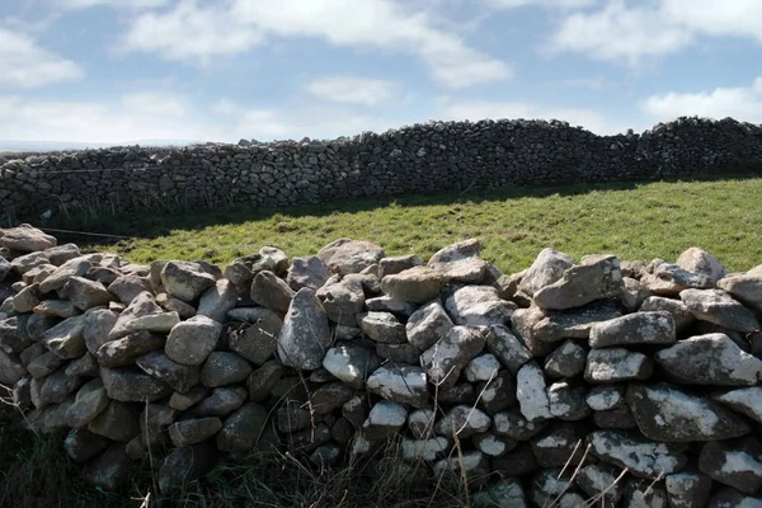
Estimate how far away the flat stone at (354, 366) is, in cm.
389.8
